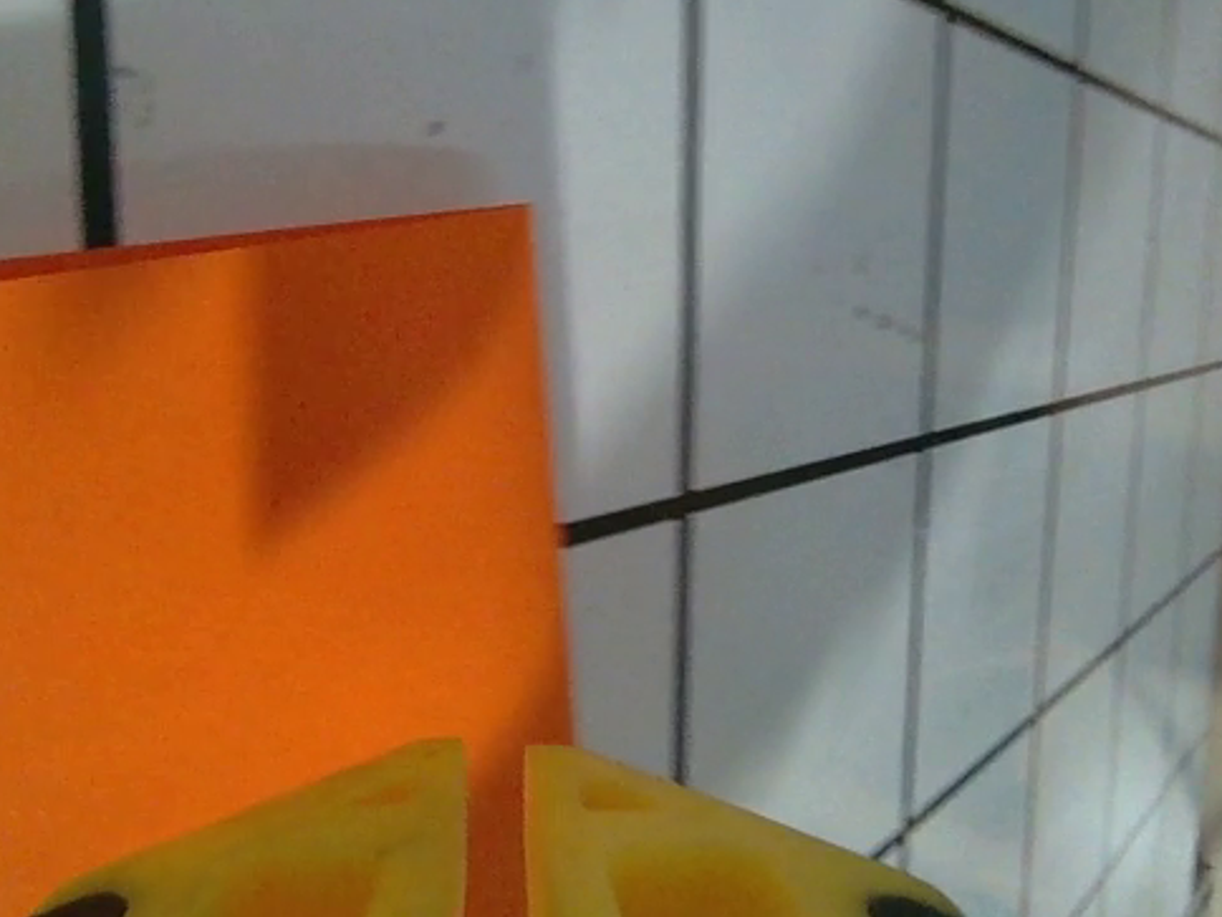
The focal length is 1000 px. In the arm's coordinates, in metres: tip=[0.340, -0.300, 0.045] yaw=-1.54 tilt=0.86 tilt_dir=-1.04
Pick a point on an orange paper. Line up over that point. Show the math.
Orange paper: at (74, 554)
Spot straight below the gripper: (305, 709)
Offset right in the image ≈ -0.026 m
Offset up in the image ≈ 0.023 m
Image right, in the arm's axes = (cos(yaw), sin(yaw)) = (cos(-1.54), sin(-1.54)) = (0.031, -1.000)
Image up, in the arm's axes = (-sin(yaw), cos(yaw)) = (1.000, 0.031)
Move = offset right * image right + offset up * image up = -0.026 * (0.031, -1.000) + 0.023 * (1.000, 0.031) = (0.022, 0.027) m
New position = tip + move = (0.340, -0.300) + (0.022, 0.027) = (0.362, -0.273) m
Length of the move = sqrt(0.022^2 + 0.027^2) = 0.035 m
Lined up to begin with (within 0.02 m)? 0.035 >= 0.02, so no
